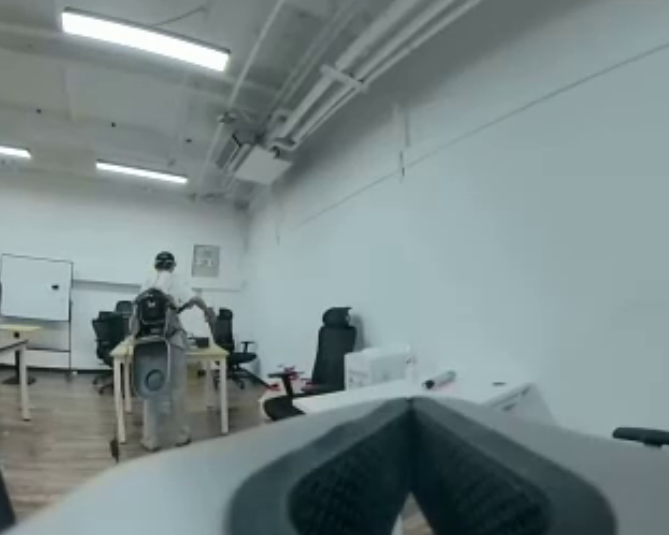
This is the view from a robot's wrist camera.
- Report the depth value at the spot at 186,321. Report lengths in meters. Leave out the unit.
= 5.505
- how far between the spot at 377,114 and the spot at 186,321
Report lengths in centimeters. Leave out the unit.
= 466.5
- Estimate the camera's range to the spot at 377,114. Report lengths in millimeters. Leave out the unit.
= 2583
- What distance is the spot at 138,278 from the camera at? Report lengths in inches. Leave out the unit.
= 201.8
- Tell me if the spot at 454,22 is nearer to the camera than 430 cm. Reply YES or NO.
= YES
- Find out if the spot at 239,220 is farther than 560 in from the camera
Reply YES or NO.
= NO
